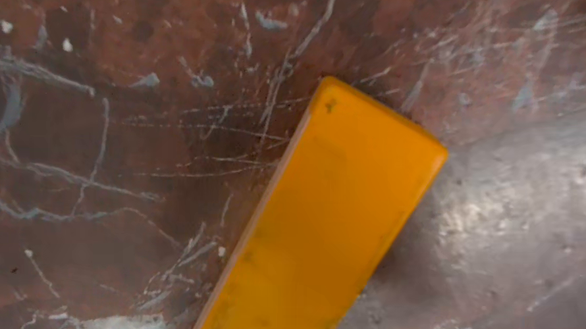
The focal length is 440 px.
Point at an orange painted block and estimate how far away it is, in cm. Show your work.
Pixel: (360, 165)
Opposite edges: (244, 233), (358, 293)
Size in the image = √((358 − 244)² + (293 − 233)²) = 129 px
True size ≈ 2.9 cm
Distance = focal length × true size / size in the image = 440 × 2.9 / 129 = 9.9 cm
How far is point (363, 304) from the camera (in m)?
0.119
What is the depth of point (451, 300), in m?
0.115
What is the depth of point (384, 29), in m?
0.098
